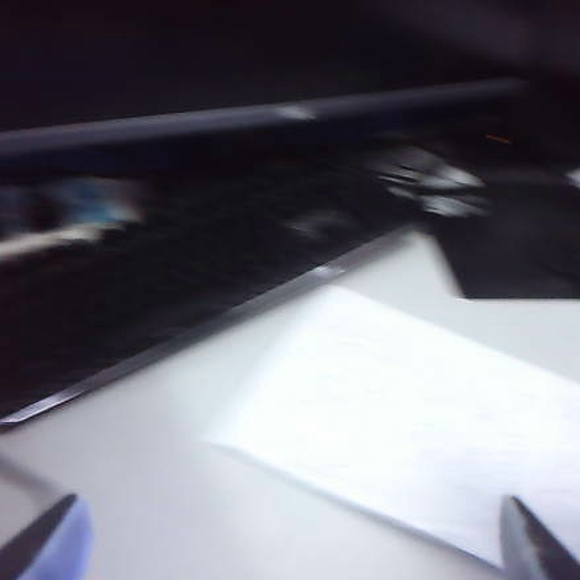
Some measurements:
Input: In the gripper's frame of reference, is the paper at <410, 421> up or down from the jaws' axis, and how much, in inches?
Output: down 9.9 inches
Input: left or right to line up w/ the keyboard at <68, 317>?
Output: left
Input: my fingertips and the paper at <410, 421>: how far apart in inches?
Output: 15.1 inches
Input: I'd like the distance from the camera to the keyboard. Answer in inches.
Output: 17.5 inches
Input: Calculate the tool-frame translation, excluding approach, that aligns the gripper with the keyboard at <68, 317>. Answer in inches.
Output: left 7.9 inches and down 6.8 inches
